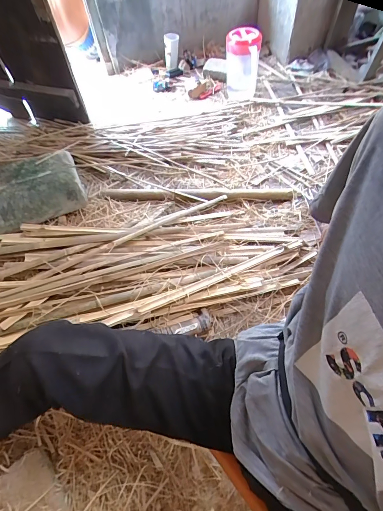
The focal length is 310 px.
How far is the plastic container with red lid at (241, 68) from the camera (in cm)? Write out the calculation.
Endpoints: (243, 26), (243, 99)
Real size ≈ 33.2 cm
Apparent size = 99 - 26 = 73 px
Distance from the camera = focal length × real size / apparent size = 310 × 33.2 / 73 = 141.0 cm
